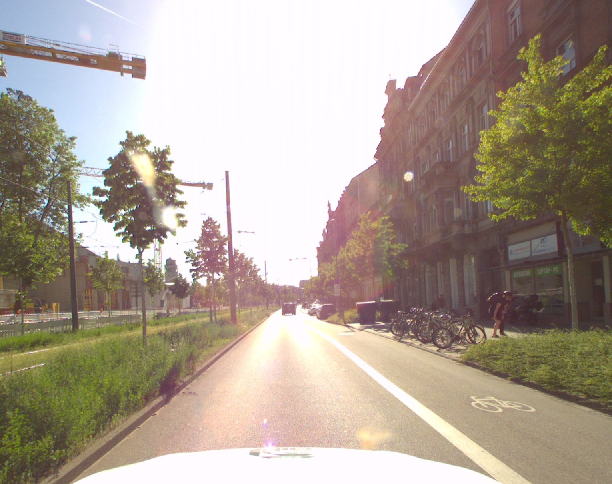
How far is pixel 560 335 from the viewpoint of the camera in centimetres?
836

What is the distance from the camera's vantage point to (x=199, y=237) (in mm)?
18386

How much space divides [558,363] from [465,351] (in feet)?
10.1

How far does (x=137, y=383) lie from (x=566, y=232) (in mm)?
9945

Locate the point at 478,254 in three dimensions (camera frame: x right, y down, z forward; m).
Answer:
(9.52, 0.77, 22.65)

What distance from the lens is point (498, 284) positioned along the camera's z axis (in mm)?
22404

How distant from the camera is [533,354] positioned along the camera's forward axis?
24.9 ft

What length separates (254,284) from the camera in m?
38.8

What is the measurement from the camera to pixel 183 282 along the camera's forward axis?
157 feet

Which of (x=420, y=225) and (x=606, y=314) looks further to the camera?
(x=420, y=225)

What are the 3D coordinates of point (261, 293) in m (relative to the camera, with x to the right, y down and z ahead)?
(-7.03, 7.76, 57.94)

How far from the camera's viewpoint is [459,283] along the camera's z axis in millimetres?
25025

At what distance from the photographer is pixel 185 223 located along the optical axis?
899 cm

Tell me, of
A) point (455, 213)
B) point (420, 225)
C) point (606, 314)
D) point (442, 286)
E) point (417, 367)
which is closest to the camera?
point (417, 367)

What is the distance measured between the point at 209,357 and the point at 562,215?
372 inches

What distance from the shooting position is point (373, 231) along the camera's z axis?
29.0 m

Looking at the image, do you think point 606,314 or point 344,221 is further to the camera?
point 344,221

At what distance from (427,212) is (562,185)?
61.7 ft

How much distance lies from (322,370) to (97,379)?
16.0ft

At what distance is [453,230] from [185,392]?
2013cm

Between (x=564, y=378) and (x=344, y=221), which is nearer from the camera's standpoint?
(x=564, y=378)

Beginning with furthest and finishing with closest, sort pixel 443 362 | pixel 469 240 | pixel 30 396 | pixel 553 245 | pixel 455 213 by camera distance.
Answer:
1. pixel 455 213
2. pixel 469 240
3. pixel 553 245
4. pixel 443 362
5. pixel 30 396

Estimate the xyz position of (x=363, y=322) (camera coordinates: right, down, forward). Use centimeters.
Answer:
(388, 549, 2656)
